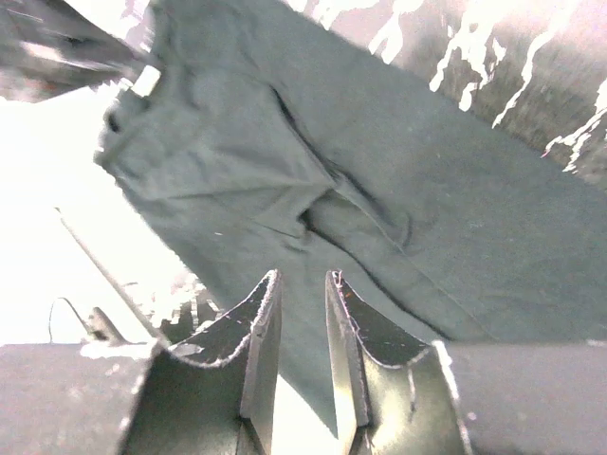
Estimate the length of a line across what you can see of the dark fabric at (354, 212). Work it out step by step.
Actual size ≈ 22.5 cm
Endpoints: (283, 328), (430, 92)
Size in the image = √((430 - 283)² + (328 - 92)²) = 278 px
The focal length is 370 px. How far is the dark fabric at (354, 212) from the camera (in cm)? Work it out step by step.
Depth = focal length × actual size / size in the image = 370 × 22.5 / 278 = 29.9 cm
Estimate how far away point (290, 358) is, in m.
0.33
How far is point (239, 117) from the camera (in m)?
0.35
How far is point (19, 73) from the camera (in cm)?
23.9
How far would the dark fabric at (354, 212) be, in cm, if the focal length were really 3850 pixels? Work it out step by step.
Depth = focal length × actual size / size in the image = 3850 × 22.5 / 278 = 311.6 cm
